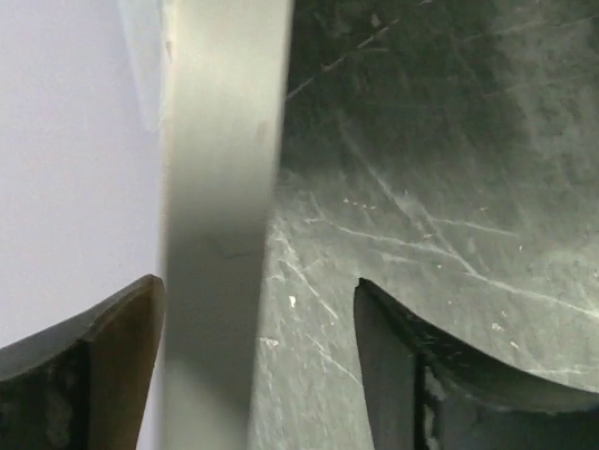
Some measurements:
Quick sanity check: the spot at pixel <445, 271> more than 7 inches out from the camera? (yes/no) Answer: yes
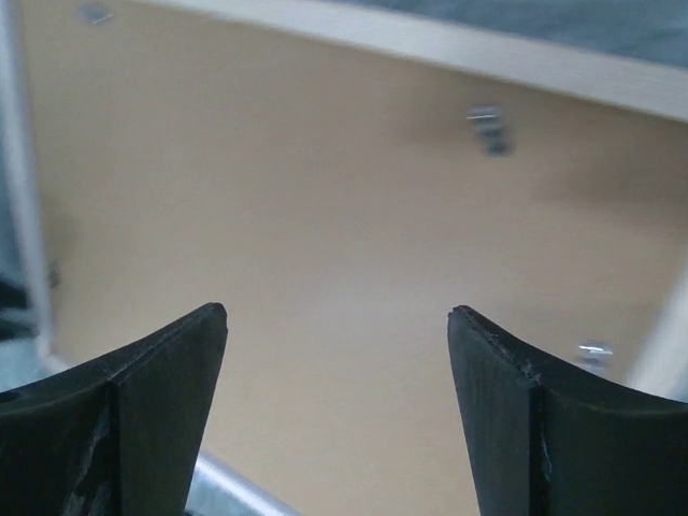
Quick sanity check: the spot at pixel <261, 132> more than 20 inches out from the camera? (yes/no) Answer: no
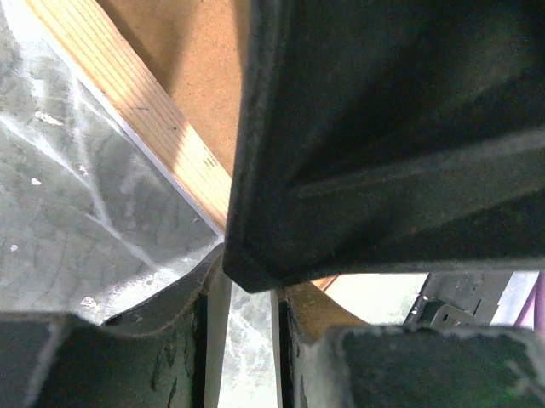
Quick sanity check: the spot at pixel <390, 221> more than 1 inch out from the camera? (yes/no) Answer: yes
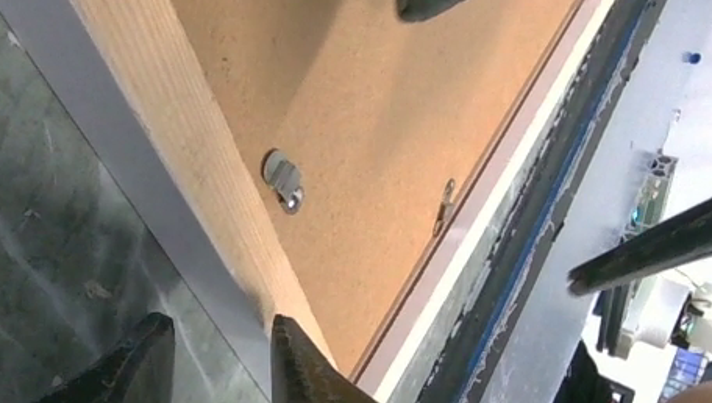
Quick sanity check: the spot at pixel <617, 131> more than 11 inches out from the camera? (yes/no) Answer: yes
